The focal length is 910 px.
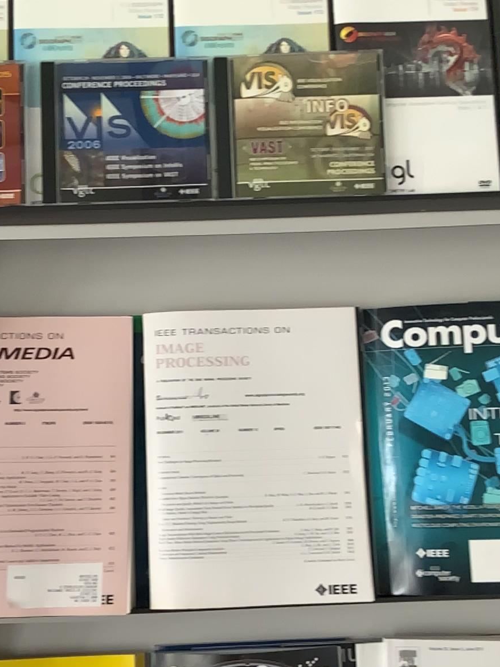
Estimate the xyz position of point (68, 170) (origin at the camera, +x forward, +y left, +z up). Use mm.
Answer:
(753, 151, 135)

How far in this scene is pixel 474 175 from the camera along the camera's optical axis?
772 millimetres

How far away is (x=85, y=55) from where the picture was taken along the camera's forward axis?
0.77 meters

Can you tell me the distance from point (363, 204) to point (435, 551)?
333 mm

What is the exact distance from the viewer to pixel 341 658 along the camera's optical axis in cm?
97

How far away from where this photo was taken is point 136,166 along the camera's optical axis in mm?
752

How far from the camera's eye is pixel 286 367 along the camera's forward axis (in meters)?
0.87

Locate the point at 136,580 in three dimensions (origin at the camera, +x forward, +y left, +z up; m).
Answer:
(0.85, 0.11, -0.23)

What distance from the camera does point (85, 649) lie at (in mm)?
992

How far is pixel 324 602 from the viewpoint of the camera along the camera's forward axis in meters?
0.86

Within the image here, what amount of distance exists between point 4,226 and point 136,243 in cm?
17

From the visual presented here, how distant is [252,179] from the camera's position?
75 cm

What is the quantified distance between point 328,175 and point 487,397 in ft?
0.90

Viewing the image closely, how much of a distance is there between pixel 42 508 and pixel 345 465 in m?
0.29

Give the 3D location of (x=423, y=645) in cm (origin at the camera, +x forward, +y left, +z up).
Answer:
(98, -18, -33)

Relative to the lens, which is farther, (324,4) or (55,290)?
(55,290)

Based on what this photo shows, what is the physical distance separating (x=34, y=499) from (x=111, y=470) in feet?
0.25

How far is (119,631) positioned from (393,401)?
405 millimetres

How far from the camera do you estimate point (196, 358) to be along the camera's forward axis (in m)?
0.86
